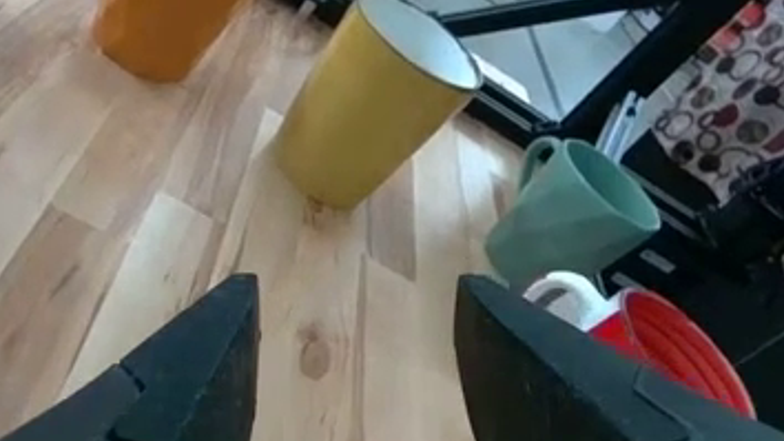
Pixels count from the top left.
In the camera image, which one lacks the other on its right side: the green mug @ (x=574, y=213) or the cream mug @ (x=368, y=100)?
=> the green mug
A person stands opposite the camera, facing it. Is 'reach right from the cream mug @ (x=368, y=100)' the right advice for getting the green mug @ (x=574, y=213)?
=> no
